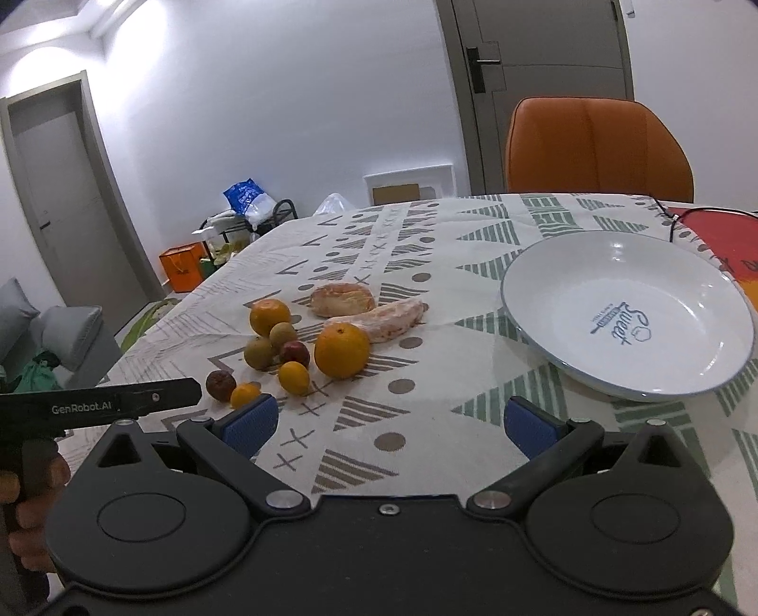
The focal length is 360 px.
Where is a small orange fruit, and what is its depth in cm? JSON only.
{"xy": [343, 347], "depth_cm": 24.7}
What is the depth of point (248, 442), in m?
0.105
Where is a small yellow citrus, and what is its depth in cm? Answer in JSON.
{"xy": [293, 375], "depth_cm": 24.8}
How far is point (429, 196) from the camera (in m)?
1.704
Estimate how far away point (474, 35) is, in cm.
119.9
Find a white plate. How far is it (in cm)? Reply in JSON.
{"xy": [638, 317], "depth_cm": 23.0}
